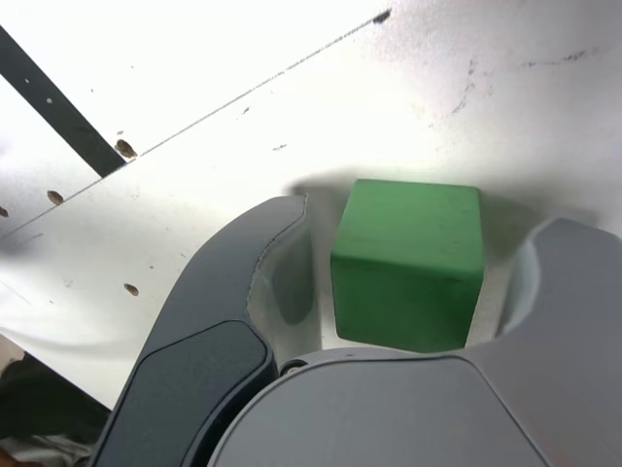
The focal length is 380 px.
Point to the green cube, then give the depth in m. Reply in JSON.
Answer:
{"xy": [409, 257], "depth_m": 0.102}

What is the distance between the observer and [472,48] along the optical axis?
97mm

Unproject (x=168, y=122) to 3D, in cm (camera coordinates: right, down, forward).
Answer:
(-5.1, -4.1, 13.9)

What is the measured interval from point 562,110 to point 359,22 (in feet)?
0.195

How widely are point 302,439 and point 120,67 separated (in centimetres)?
13.3

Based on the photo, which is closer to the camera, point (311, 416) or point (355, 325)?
point (311, 416)

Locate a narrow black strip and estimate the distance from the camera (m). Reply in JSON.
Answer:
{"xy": [57, 111], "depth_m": 0.151}

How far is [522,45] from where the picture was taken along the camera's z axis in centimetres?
9.4

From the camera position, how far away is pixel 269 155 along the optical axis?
137 millimetres

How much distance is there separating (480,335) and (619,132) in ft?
0.323

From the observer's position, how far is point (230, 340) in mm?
73

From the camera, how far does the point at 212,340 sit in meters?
0.073

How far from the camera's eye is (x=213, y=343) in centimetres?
7.3

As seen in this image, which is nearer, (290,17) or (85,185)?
(290,17)

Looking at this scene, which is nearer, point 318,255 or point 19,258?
point 318,255

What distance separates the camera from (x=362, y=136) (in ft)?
0.400

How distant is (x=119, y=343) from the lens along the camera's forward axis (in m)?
0.287

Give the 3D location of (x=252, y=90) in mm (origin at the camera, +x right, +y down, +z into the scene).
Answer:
(-18, -46, 122)

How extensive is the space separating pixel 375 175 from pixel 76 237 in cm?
17.1
